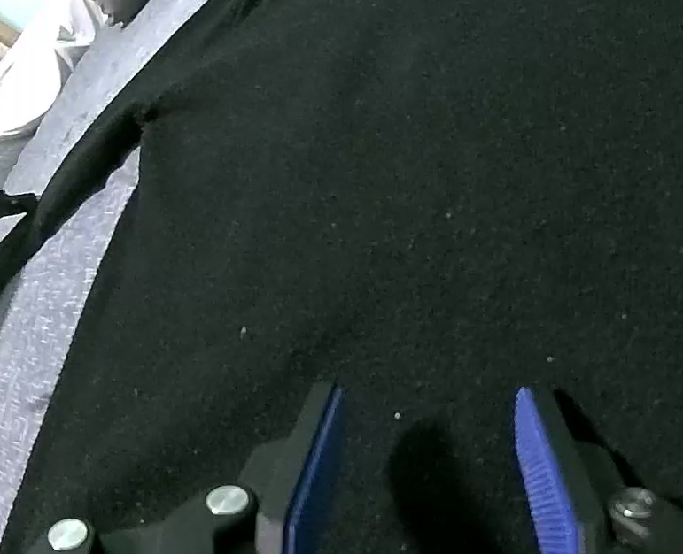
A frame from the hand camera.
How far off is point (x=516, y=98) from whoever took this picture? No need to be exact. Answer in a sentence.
I'd estimate 16 cm.
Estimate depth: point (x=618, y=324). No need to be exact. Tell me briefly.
Around 11 cm.
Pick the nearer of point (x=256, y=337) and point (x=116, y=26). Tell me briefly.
Going with point (x=256, y=337).
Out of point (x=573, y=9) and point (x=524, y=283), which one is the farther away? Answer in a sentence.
It's point (x=573, y=9).
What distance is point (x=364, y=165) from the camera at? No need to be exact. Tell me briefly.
Maybe 19 cm.
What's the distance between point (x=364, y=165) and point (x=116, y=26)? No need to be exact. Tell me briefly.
Best guess: 108 cm.
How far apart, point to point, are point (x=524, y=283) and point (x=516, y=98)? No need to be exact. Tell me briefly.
About 6 cm.
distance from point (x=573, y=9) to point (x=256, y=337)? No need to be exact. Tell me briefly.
roughly 16 cm
